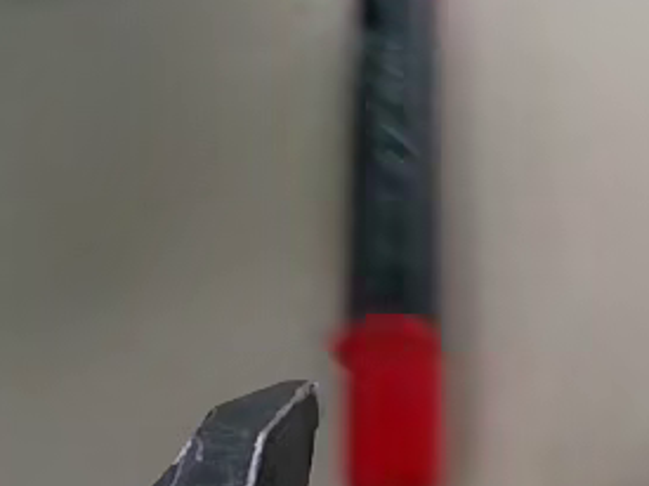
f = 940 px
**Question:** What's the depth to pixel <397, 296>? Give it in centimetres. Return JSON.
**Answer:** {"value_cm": 16.1}

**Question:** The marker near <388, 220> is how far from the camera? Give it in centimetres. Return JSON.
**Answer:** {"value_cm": 16.9}

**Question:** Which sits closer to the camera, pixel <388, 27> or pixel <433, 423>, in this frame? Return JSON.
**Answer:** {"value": "pixel <433, 423>"}

